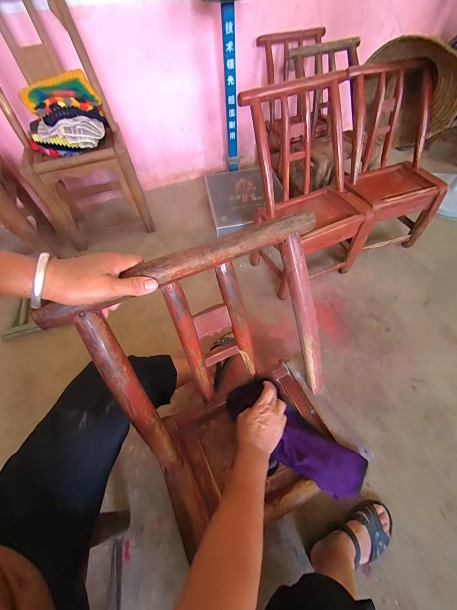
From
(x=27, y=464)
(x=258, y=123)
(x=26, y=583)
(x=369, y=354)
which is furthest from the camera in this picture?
(x=369, y=354)

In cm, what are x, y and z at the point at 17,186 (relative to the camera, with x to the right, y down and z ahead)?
(-97.2, -54.3, 113.0)

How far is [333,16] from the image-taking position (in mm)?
1331

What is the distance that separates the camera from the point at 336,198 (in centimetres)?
98.5

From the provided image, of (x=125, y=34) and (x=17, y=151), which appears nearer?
(x=125, y=34)

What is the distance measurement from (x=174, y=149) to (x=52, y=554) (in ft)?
6.133

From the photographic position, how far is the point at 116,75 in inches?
50.68

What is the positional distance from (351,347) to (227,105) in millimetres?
1424

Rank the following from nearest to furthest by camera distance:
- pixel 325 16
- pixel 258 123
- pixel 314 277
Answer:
pixel 258 123
pixel 314 277
pixel 325 16

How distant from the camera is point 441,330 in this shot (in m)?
0.910

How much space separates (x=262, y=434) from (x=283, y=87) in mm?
999

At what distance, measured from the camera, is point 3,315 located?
1.052m

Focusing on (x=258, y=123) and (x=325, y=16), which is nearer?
(x=258, y=123)

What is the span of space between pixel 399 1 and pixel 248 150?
105.0cm

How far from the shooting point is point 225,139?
1.570m

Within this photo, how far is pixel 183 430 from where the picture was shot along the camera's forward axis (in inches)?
20.46

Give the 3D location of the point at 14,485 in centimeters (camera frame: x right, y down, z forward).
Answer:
(-36.5, 30.9, 41.6)

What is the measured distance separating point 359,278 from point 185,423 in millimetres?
978

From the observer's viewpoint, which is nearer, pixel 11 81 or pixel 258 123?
pixel 258 123

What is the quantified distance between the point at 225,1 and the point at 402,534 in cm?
193.3

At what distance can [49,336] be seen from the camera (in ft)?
3.311

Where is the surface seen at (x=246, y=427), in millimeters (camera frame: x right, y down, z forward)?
(35, 231, 454)

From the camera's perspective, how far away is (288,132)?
853mm
